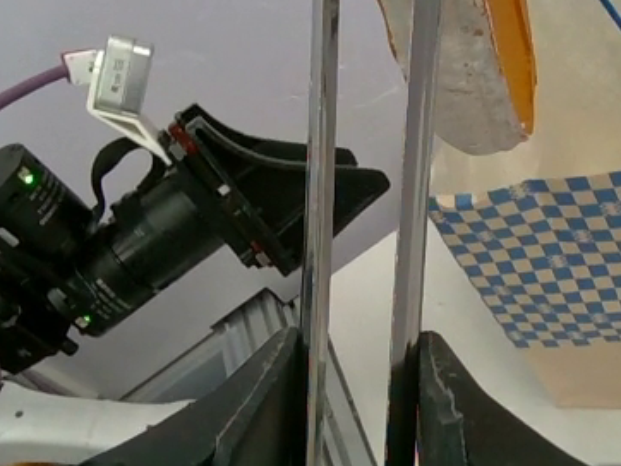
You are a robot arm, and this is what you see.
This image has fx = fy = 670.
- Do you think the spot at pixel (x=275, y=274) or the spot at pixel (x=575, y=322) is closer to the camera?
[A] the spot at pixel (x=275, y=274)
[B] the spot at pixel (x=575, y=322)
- [B] the spot at pixel (x=575, y=322)
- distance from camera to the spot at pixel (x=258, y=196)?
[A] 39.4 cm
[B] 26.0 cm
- [A] 39.4 cm
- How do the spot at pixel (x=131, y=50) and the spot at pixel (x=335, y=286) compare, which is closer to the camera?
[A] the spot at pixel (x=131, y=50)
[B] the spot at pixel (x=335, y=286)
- [A] the spot at pixel (x=131, y=50)
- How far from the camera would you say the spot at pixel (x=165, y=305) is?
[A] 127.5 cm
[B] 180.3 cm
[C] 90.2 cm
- [C] 90.2 cm
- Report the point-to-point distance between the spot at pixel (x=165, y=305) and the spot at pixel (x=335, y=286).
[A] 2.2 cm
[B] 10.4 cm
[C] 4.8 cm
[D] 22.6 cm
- [D] 22.6 cm
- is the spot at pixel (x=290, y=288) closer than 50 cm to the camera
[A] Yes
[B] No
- [B] No
